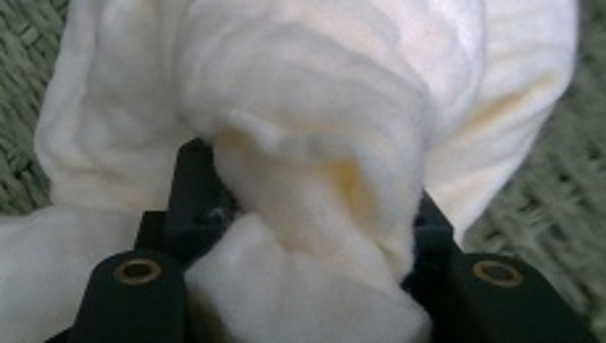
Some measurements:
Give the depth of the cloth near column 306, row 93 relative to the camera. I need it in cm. 7.9
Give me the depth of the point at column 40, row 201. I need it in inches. 4.0
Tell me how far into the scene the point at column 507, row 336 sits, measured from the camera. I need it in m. 0.065
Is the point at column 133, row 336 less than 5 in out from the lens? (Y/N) Y
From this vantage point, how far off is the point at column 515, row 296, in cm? 7.2
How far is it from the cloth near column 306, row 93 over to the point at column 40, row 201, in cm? 5.6
